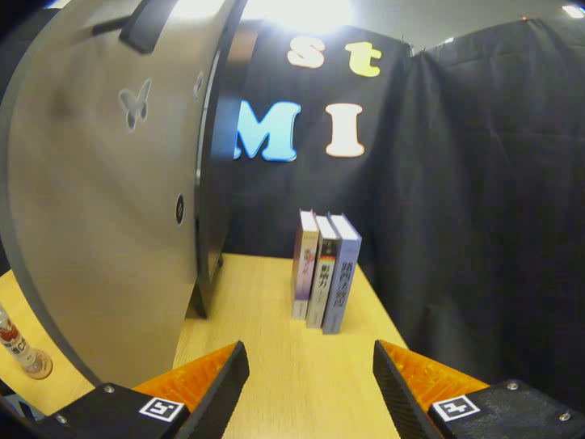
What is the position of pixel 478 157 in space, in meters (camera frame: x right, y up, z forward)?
(0.610, 0.245, 0.674)

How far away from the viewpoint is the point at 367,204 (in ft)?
3.357

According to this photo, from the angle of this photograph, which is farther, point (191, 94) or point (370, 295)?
point (370, 295)

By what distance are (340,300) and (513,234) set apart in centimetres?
56.9

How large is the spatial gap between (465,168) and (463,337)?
65.7 cm

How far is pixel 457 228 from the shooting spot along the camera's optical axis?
73.9cm

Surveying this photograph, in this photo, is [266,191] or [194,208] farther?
[266,191]

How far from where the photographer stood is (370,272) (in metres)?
1.025

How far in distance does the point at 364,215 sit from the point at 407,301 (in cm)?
42.8

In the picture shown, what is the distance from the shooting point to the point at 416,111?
3.013 ft

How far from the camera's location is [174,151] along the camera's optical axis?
0.268 m

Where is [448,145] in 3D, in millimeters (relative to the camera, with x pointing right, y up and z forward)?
(562, 319, 790)

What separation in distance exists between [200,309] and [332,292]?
0.277 meters

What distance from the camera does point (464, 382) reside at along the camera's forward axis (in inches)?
2.77

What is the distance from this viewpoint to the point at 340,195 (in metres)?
1.003

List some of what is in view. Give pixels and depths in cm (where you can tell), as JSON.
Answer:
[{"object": "black cloth wall", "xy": [519, 201], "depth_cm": 52.8}, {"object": "round coaster", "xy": [39, 367]}]

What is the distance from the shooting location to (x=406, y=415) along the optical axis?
0.217 feet
